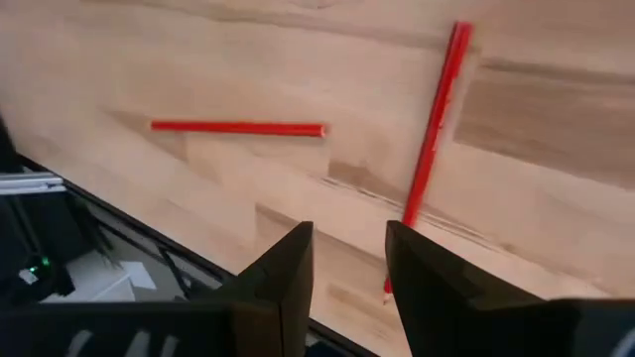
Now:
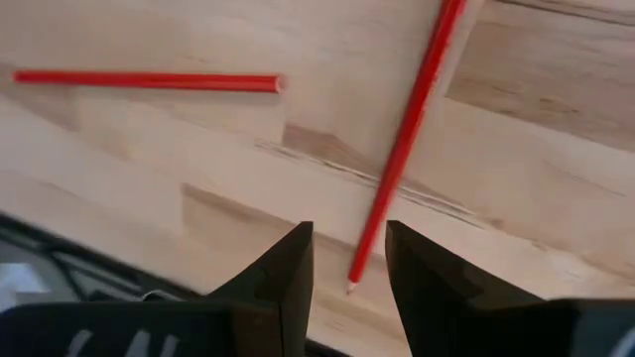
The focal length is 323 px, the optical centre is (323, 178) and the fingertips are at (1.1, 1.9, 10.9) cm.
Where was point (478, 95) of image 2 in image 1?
[479, 138]
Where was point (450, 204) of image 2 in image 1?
[467, 229]
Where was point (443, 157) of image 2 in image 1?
[456, 188]
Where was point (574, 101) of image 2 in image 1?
[561, 143]
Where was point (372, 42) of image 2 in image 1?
[395, 98]
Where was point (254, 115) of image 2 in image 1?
[307, 153]
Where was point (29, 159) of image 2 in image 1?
[155, 181]
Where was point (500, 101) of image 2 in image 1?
[498, 143]
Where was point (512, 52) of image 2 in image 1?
[503, 104]
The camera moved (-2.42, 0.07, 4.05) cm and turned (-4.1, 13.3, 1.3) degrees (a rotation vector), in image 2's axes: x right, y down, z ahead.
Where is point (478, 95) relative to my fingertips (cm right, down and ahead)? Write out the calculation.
Match in image 1: (479, 138)
Lens distortion: small
With the camera's turn undone = (479, 138) rotated by (4.1, -13.3, -1.3) degrees = (395, 116)
Disparity in x = 395 - 478 = -83 px
Pixels from centre = 395 - 323 = 72 px
Depth = (focal length * move right - pixels from centre * move ahead) / disparity = (323 * (-2.42) - 72 * 4.05) / (-83) = (-781.66 - 291.6) / (-83) = -1073.26 / (-83) = 12.9 cm
Right of the camera = (x - centre x) * depth / focal length = (478 - 323) * 12.9 / 323 = 6.2 cm
Down from the camera = (y - centre y) * depth / focal length = (95 - 178) * 12.9 / 323 = -3.3 cm
From the fingertips = (right, down, depth) - fingertips = (6.2, -3.3, 12.9) - (1.1, 1.9, 10.9) = (5.1, -5.2, 2.0) cm
Would closing now pinch that exact spot? no
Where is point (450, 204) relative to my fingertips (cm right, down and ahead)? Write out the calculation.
Match in image 1: (467, 229)
Lens distortion: small
With the camera's turn undone = (467, 229) rotated by (4.1, -13.3, -1.3) degrees = (384, 200)
Disparity in x = 384 - 450 = -66 px
Pixels from centre = 384 - 323 = 61 px
Depth = (focal length * move right - pixels from centre * move ahead) / disparity = (323 * (-2.42) - 61 * 4.05) / (-66) = (-781.66 - 247.05) / (-66) = -1028.71 / (-66) = 15.6 cm
Right of the camera = (x - centre x) * depth / focal length = (450 - 323) * 15.6 / 323 = 6.1 cm
Down from the camera = (y - centre y) * depth / focal length = (204 - 178) * 15.6 / 323 = 1.3 cm
From the fingertips = (right, down, depth) - fingertips = (6.1, 1.3, 15.6) - (1.1, 1.9, 10.9) = (5.0, -0.6, 4.7) cm
Would closing now pinch that exact spot? no
